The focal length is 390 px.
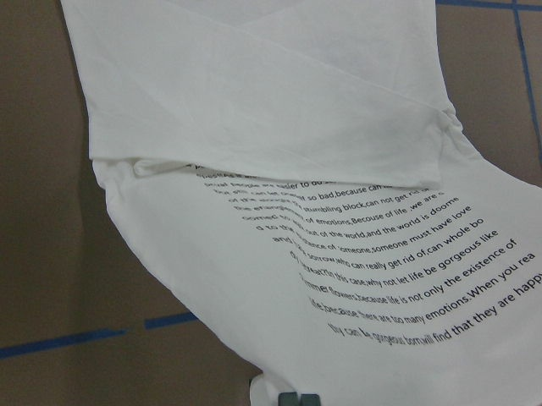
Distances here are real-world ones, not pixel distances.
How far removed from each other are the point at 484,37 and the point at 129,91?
552 millimetres

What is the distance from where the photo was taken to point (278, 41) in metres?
0.513

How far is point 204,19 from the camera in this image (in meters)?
0.486

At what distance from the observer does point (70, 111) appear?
1.429ft

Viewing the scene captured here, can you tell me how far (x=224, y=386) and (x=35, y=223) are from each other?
27.6 cm

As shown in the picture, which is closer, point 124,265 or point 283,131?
point 124,265

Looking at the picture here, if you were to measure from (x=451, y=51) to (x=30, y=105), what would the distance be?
581 millimetres

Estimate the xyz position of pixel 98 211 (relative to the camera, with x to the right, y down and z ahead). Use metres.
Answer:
(-0.191, 0.006, 0.434)

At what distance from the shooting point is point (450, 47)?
0.605 m

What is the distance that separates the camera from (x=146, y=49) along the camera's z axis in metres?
0.461

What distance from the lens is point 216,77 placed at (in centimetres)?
48.3

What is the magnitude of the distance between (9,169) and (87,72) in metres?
0.135

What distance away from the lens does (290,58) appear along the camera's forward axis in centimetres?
51.6

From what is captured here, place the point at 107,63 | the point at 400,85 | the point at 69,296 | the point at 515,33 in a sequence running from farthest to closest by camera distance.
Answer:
the point at 515,33 → the point at 400,85 → the point at 107,63 → the point at 69,296

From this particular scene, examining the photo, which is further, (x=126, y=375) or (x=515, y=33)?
(x=515, y=33)

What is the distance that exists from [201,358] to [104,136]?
27.4 centimetres

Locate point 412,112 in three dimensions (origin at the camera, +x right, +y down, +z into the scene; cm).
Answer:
(20.2, -13.4, 56.4)

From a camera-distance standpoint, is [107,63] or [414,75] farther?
[414,75]

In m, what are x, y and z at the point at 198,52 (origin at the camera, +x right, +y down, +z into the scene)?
(-0.089, -0.187, 0.480)

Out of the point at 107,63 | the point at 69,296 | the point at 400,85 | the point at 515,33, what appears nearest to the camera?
the point at 69,296

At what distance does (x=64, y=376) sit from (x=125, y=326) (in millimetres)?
76

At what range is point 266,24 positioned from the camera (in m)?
0.511

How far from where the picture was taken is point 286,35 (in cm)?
51.9
